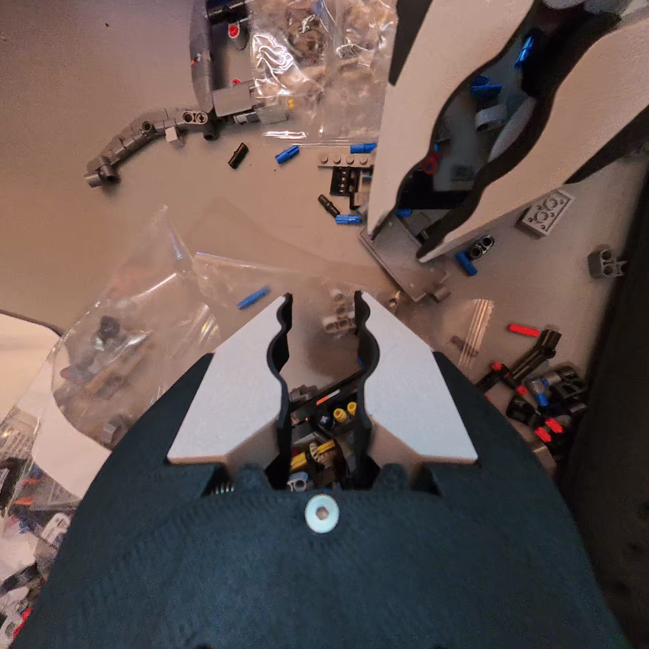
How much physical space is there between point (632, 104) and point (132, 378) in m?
0.272

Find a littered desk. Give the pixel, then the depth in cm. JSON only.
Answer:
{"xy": [70, 175], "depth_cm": 19.5}

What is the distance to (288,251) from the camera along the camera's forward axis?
0.580 feet

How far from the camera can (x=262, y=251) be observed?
7.05 inches

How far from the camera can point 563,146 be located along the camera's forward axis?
9.0 centimetres

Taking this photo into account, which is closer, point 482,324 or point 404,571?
point 404,571

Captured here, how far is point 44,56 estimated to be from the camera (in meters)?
0.193

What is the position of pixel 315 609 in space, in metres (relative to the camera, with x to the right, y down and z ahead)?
(-0.001, 0.041, 0.039)

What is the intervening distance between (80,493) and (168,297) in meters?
0.116

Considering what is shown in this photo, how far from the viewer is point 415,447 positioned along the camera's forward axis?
64 millimetres

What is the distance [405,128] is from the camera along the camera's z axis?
0.101 metres

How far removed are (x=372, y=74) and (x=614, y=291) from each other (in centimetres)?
18.1

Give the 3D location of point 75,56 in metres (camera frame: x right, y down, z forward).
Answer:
(-0.174, -0.187, 0.190)

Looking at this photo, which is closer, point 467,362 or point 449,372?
point 449,372

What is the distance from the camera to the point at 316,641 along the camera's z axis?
37 mm

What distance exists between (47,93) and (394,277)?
0.911ft

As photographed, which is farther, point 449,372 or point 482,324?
point 482,324

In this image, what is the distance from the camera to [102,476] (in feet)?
0.192
